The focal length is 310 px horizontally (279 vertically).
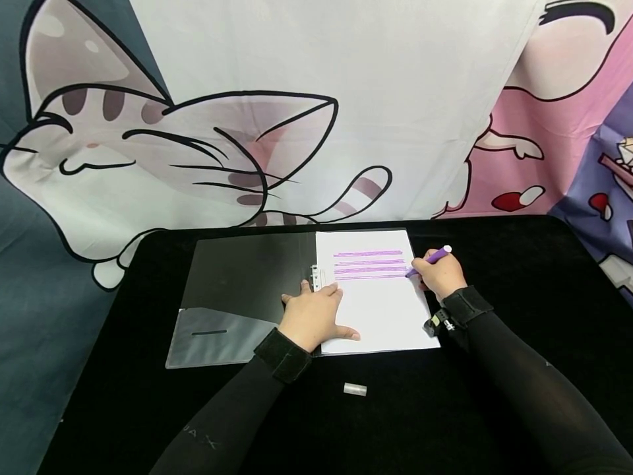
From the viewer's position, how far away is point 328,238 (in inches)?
28.18

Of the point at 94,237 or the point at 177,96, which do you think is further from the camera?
the point at 94,237

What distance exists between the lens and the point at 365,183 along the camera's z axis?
0.643 metres

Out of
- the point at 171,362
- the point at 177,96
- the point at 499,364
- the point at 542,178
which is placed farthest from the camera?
the point at 542,178

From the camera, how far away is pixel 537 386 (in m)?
0.384

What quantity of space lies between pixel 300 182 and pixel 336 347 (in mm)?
353

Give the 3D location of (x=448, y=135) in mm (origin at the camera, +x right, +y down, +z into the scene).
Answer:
(231, -196, 540)

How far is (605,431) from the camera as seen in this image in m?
0.342

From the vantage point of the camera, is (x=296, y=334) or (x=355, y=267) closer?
(x=296, y=334)

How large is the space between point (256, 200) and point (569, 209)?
2.347 feet

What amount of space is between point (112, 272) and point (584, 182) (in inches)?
37.72

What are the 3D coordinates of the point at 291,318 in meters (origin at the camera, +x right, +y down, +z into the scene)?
(-0.039, 0.140, 0.495)

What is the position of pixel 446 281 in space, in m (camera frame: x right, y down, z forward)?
(0.221, 0.084, 0.525)

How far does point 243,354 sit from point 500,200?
0.655 meters

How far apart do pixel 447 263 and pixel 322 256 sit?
25.6cm

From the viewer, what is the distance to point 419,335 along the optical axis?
1.807 ft

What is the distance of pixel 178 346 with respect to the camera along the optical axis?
56.4 centimetres

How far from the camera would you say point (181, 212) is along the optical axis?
0.711m

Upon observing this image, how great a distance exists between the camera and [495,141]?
0.563 m

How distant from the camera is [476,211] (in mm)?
739

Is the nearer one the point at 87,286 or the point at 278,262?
the point at 87,286

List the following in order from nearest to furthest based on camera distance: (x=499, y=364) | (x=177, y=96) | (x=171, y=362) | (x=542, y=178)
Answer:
(x=499, y=364), (x=177, y=96), (x=171, y=362), (x=542, y=178)

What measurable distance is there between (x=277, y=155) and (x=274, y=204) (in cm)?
14.6
